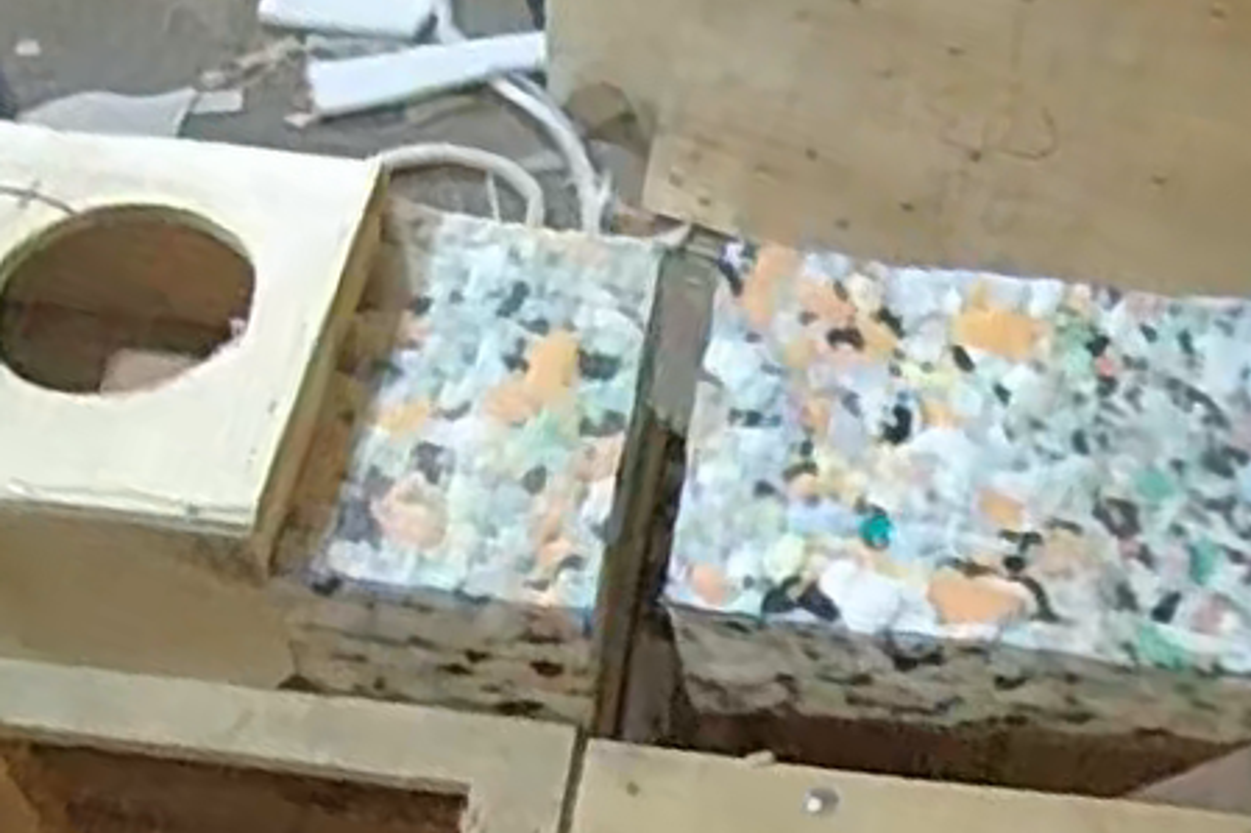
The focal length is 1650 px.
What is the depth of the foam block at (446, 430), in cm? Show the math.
Edge pixels: (497, 219), (423, 702)
Actual span ≈ 17.5 cm
Apparent span = sqrt((497 - 423)^2 + (702 - 219)^2) = 489 px
Depth = focal length * actual span / apparent span = 1650 * 17.5 / 489 = 59.0 cm
